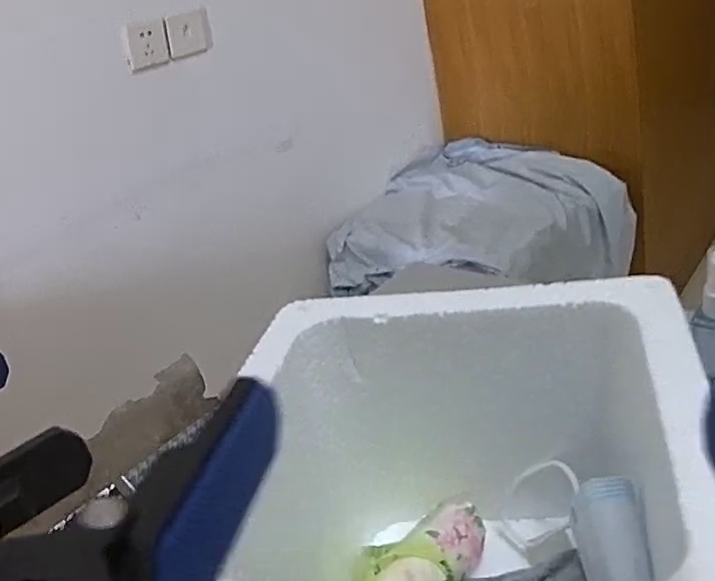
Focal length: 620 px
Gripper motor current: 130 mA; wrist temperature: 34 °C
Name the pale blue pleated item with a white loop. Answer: A face mask.
Let me know the depth of the point at (477, 166). [metres] Answer: The camera is 1.51 m from the point at (477, 166).
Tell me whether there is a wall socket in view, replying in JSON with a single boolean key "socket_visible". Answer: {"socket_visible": true}
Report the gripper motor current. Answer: The gripper motor current is 130 mA.
If I'm looking through this camera, how far away is the floral roll at pixel (424, 557) in metres? Answer: It's about 0.28 m away.
Distance of the point at (263, 261) from camera < 2 m? Answer: yes
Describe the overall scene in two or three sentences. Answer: A white foam box sits open in front of the camera, with a few items at the bottom, including a floral-patterned object and a pale blue face mask. Behind it are a white wall with two plates on it, a crumpled pale covering and a brown wooden panel. Dark gripper parts with blue pads show at the edges of the view.
